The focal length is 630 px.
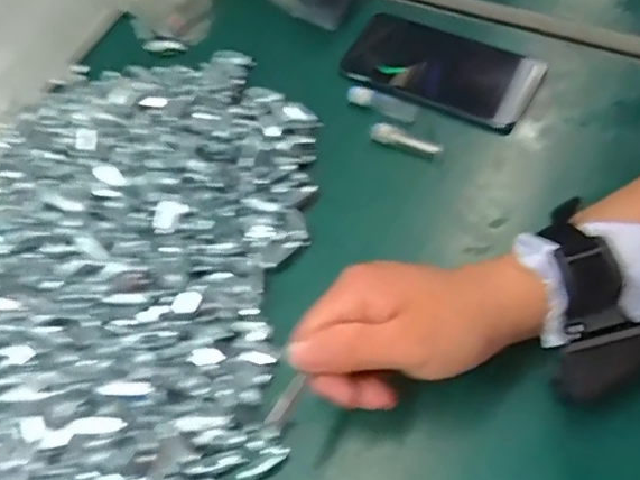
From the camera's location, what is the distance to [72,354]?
401 mm

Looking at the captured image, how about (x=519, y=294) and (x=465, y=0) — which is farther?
(x=465, y=0)

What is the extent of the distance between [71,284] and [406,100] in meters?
0.274

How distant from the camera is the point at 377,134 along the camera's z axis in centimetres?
47.4

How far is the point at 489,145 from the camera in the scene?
0.455 m

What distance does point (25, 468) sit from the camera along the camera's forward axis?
15.21 inches

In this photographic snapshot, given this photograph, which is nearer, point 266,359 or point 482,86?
point 266,359

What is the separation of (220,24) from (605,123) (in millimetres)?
339

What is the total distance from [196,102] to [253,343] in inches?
7.97

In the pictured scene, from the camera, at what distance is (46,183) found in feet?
1.451

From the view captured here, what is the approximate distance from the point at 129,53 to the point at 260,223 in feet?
0.762

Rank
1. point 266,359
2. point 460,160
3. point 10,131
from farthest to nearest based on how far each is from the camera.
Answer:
point 10,131
point 460,160
point 266,359

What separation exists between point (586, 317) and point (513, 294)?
55mm

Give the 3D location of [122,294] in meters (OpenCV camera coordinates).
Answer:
(-0.123, 0.034, 0.414)

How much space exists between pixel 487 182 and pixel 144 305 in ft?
0.810

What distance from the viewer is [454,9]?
53.4cm

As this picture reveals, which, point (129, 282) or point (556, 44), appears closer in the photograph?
point (129, 282)

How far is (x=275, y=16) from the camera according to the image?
0.560 metres

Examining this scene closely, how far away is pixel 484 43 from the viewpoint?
493 mm

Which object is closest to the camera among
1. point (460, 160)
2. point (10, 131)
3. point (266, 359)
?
point (266, 359)

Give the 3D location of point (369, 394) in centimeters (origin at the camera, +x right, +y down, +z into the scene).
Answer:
(2.7, 8.1, 33.5)

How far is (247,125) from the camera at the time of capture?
48.8 centimetres

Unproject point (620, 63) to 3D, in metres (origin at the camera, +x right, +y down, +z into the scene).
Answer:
(0.234, -0.137, 0.465)
